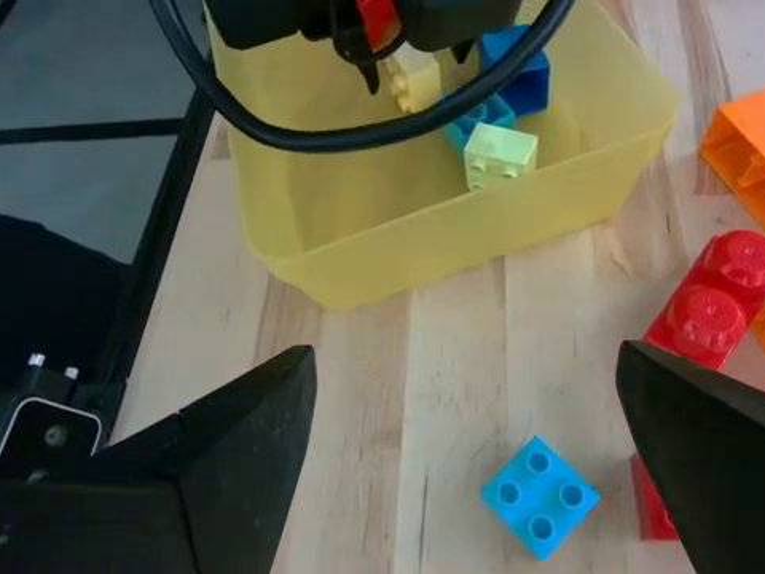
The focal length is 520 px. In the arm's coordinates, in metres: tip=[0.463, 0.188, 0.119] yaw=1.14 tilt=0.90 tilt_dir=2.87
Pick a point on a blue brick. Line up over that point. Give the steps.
Blue brick: at (541, 495)
Going straight down, the gripper lands at: (509, 465)
Gap right in the picture ≈ 0.010 m
Gap up in the picture ≈ -0.011 m
Picture right, in the arm's axes = (cos(yaw), sin(yaw)) = (cos(1.14), sin(1.14)) = (0.418, 0.909)
Picture up, in the arm's axes = (-sin(yaw), cos(yaw)) = (-0.909, 0.418)
Move = gap right × picture right + gap up × picture up = 0.010 × (0.418, 0.909) + (-0.011) × (-0.909, 0.418) = (0.014, 0.004) m
New position = tip + move = (0.463, 0.188) + (0.014, 0.004) = (0.477, 0.192) m
Length of the move = √(0.014² + 0.004²) = 0.015 m
Lined up already (within 0.02 m)? 0.015 < 0.02, so yes
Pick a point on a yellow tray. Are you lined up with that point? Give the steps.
Yellow tray: at (448, 208)
Going straight down, the gripper lands at: (509, 465)
Gap right in the picture ≈ -0.017 m
Gap up in the picture ≈ 0.094 m
Picture right, in the arm's axes = (cos(yaw), sin(yaw)) = (cos(1.14), sin(1.14)) = (0.418, 0.909)
Picture up, in the arm's axes = (-sin(yaw), cos(yaw)) = (-0.909, 0.418)
Move = gap right × picture right + gap up × picture up = -0.017 × (0.418, 0.909) + 0.094 × (-0.909, 0.418) = (-0.093, 0.024) m
New position = tip + move = (0.463, 0.188) + (-0.093, 0.024) = (0.370, 0.212) m
Length of the move = √((-0.093)² + 0.024²) = 0.096 m
Lined up (within 0.02 m)? 0.096 ≥ 0.02, so no
